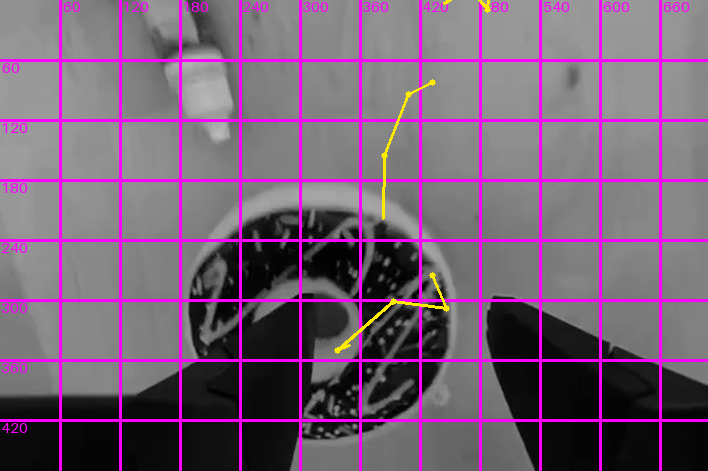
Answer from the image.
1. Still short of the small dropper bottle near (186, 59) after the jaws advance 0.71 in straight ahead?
yes
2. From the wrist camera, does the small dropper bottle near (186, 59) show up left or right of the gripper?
left
